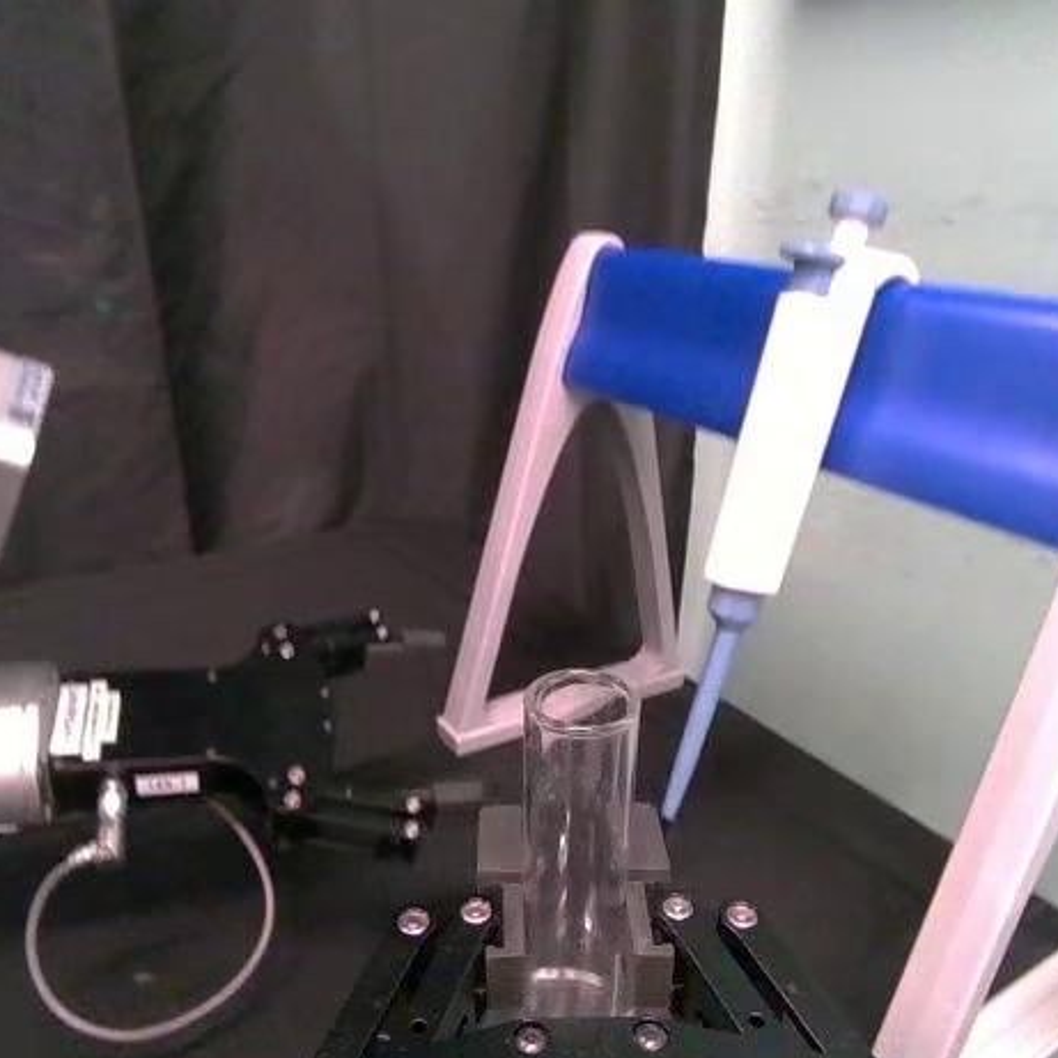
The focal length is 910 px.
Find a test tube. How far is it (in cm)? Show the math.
Pixel: (579, 710)
Edges: (526, 844), (627, 844)
Apparent size = 627 − 526 = 101 px
True size ≈ 1.6 cm
Distance = focal length × true size / apparent size = 910 × 1.6 / 101 = 14.4 cm
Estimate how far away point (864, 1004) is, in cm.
36.9
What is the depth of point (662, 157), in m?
0.766
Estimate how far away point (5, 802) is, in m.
0.298
